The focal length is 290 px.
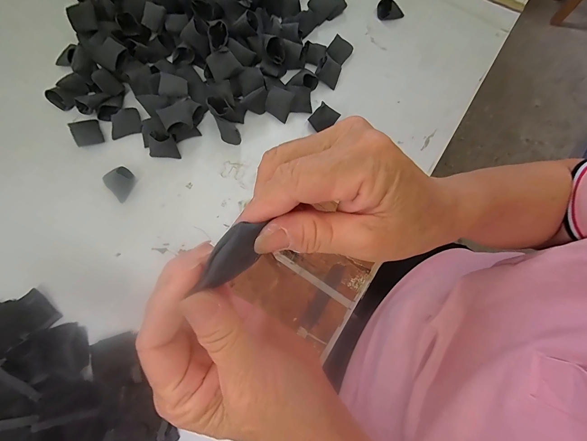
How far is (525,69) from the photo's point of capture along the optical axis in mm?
1338

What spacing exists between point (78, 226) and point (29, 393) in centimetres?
18.8

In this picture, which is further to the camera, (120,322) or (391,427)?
(120,322)

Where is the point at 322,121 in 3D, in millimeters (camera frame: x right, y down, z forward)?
(41, -143, 419)

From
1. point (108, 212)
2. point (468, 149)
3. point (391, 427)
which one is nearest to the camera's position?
point (391, 427)

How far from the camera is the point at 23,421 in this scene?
0.913 ft

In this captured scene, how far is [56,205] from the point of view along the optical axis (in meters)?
0.384

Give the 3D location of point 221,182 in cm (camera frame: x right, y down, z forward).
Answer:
(-10.1, -5.3, 40.5)

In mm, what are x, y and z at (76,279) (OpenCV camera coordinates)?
(-272, 74, 364)

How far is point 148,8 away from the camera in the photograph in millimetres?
426

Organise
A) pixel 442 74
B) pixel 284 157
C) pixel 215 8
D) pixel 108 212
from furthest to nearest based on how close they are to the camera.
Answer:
pixel 442 74, pixel 215 8, pixel 108 212, pixel 284 157

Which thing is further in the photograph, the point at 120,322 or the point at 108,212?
the point at 108,212

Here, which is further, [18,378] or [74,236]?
[74,236]

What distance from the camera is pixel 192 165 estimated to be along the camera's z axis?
0.410 m

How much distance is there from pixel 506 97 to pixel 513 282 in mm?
1457

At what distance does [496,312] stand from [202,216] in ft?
1.107

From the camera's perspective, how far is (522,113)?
1315mm

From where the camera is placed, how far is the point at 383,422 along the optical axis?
290 millimetres

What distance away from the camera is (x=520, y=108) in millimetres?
1316

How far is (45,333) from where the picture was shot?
13.08 inches

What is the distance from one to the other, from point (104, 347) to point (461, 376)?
372 mm

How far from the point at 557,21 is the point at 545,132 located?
2.145ft

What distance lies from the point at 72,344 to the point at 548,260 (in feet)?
1.563
